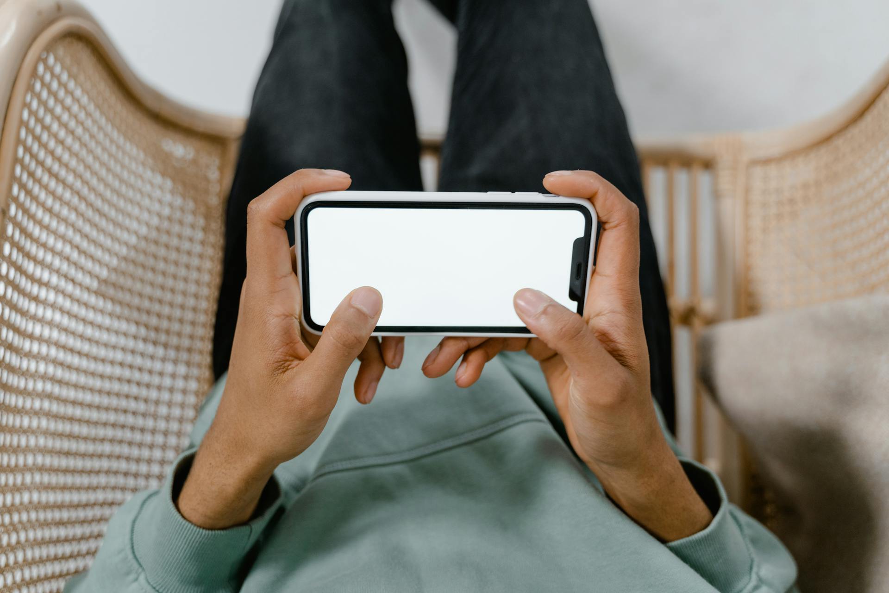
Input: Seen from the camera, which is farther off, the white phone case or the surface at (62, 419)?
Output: surface at (62, 419)
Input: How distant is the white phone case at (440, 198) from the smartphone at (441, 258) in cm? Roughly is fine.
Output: 3
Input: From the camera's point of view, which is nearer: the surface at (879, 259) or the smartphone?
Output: smartphone
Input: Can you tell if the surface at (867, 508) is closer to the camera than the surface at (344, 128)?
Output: yep
